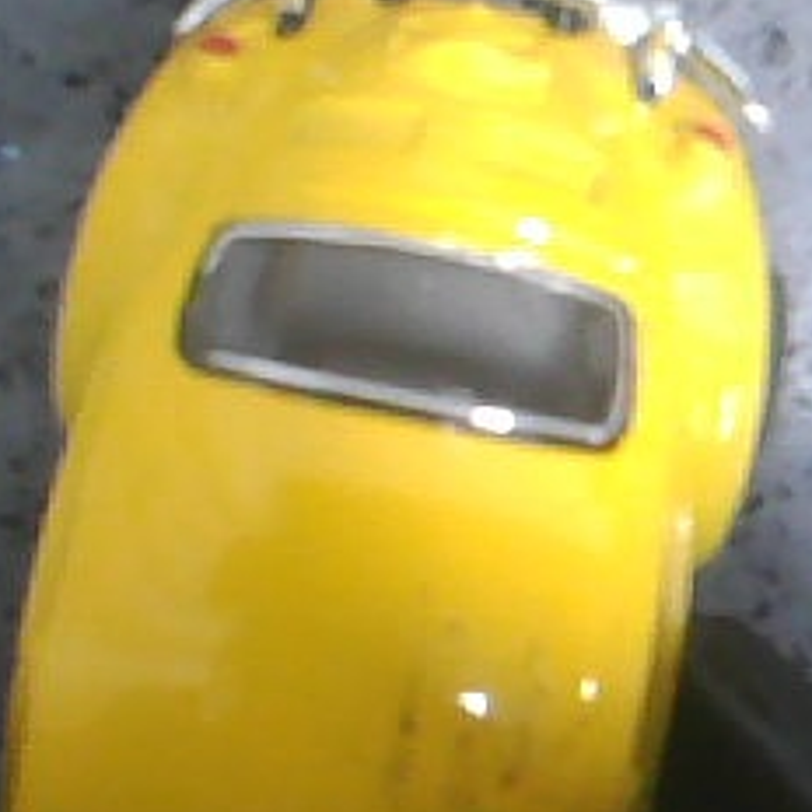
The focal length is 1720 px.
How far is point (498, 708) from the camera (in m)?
0.094
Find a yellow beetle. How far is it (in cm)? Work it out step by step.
Position in the image: (414, 358)
Endpoints: (37, 573), (670, 691)
Size in pixels = √((670 − 37)² + (691 − 573)²) = 644 px
Actual size ≈ 3.7 cm
Depth = focal length × actual size ÷ size in pixels = 1720 × 3.7 ÷ 644 = 9.9 cm
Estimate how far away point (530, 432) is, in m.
0.097
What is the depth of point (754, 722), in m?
0.096
